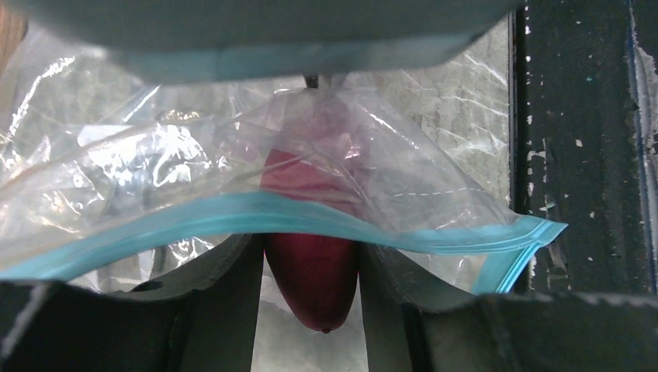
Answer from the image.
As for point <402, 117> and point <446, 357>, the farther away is point <402, 117>.
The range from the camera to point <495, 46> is twenty-one centimetres.
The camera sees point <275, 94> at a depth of twenty centimetres.
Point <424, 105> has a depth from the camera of twenty centimetres.
